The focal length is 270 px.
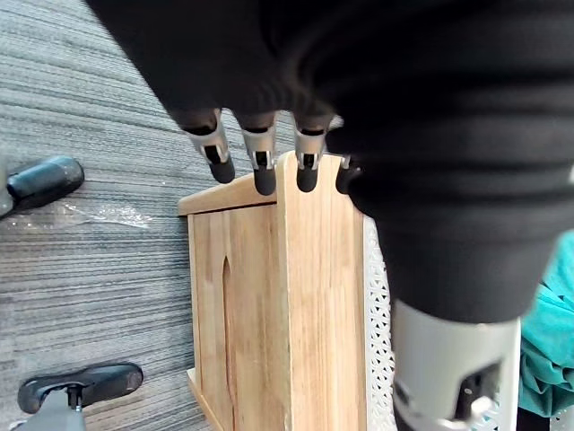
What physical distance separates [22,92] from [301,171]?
0.550 m

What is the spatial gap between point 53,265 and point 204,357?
0.300 m

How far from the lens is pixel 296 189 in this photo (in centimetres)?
22.0

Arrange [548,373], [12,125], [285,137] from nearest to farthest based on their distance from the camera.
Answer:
1. [548,373]
2. [12,125]
3. [285,137]

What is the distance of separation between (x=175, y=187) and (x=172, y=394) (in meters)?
0.432

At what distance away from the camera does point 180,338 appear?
56.8 centimetres

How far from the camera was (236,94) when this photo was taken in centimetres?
7.8

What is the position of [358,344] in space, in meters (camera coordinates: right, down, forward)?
(0.061, 0.113, 0.256)

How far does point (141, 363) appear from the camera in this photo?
0.530 metres

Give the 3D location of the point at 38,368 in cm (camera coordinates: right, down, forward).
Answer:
(-43.0, 24.1, 44.8)

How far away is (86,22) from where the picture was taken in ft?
1.544

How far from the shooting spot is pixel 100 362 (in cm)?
49.5

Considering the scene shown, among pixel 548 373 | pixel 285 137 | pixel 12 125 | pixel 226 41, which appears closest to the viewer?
pixel 226 41

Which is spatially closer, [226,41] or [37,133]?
[226,41]

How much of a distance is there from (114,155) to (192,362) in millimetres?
447

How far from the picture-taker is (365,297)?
260 millimetres

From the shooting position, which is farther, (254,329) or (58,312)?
(58,312)

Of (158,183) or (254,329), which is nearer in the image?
(254,329)

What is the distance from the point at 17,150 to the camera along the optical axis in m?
0.432

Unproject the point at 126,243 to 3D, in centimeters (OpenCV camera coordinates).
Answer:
(-31.7, 3.6, 51.2)

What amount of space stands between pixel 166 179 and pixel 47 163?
0.590 ft

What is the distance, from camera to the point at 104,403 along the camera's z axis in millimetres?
500

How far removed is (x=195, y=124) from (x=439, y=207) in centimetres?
10.4
